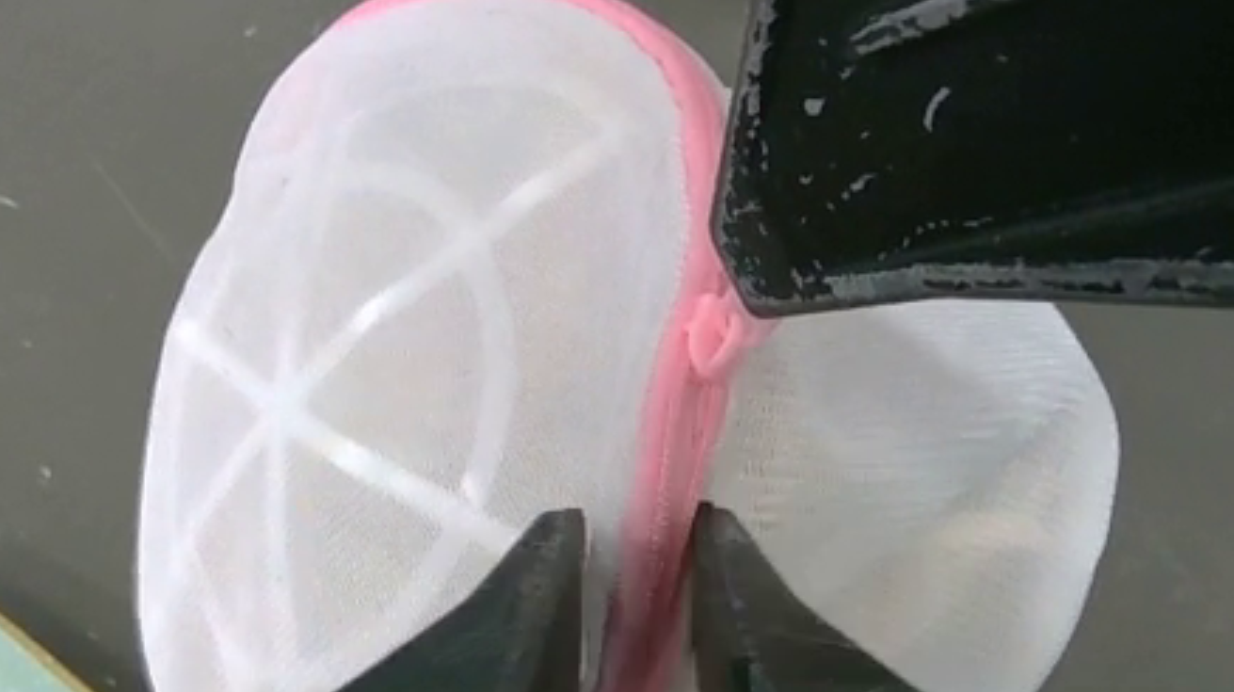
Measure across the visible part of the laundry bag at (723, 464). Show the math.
Physical size ~ 19.0 cm
Edge pixels: (187, 287), (1085, 584)
Size in the image = sqrt((1085 - 187)**2 + (584 - 287)**2) = 946 px
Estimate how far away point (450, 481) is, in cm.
16.4
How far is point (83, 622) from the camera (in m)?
0.318
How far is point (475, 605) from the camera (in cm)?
10.7
